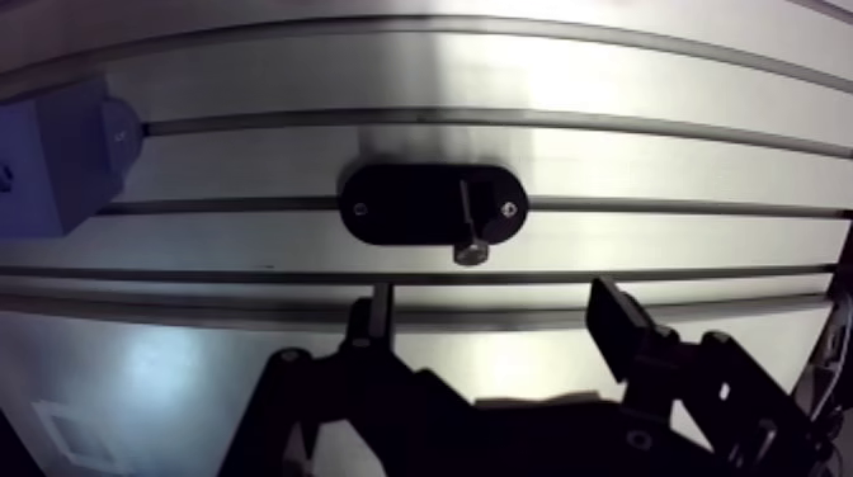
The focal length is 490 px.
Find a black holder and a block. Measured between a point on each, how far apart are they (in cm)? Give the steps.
Black holder: pixel (392, 203), depth ~ 26.0 cm
Block: pixel (52, 159), depth ~ 19.6 cm
Offset in the image plane ~ 17.3 cm
Depth offset = 26.0 - 19.6 = 6.4 cm
Total distance = sqrt(offset in the image plane**2 + depth offset**2) = sqrt(17.3**2 + 6.4**2) = 18.4 cm
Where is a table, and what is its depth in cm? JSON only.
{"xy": [573, 152], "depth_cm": 26.0}
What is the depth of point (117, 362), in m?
0.320
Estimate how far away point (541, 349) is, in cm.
30.7
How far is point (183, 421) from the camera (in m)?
0.346
